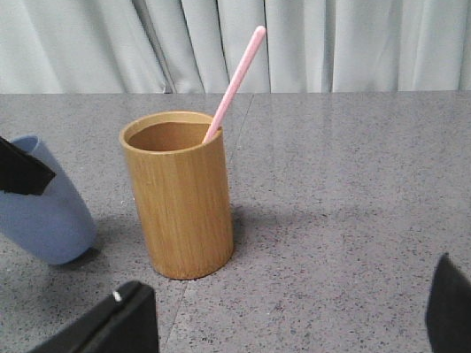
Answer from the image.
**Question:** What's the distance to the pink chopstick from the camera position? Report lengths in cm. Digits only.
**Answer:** 31.4

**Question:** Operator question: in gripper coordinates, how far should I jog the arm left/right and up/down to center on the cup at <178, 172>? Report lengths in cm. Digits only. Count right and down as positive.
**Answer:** (-8.3, 3.5)

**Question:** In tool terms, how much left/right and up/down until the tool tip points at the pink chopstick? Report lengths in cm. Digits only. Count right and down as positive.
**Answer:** (-2.0, -6.4)

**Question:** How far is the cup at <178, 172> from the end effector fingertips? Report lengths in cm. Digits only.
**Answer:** 23.7

